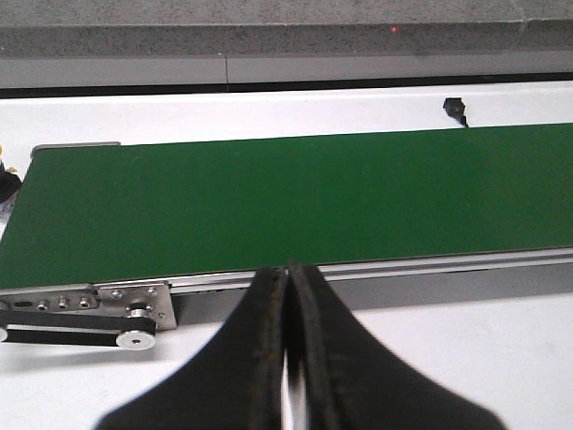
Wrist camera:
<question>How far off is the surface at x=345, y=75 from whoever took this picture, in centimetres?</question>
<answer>60.7 cm.</answer>
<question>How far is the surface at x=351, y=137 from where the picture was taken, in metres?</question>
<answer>0.442 m.</answer>
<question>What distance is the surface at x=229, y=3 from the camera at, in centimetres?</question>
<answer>55.9 cm.</answer>
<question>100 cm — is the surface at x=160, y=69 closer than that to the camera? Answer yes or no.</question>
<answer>Yes.</answer>
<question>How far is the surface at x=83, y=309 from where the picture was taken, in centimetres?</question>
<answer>33.3 cm.</answer>
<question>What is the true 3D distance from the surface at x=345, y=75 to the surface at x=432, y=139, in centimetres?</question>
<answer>20.8 cm.</answer>
